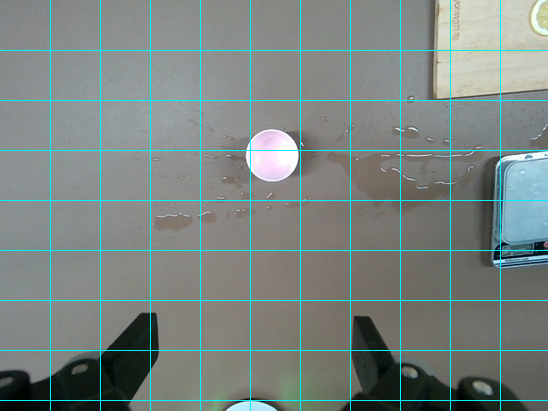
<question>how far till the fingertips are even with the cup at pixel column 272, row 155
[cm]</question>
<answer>40.3</answer>
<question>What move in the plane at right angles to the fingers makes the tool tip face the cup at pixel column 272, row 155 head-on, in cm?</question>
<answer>right 0.3, then up 11.6</answer>
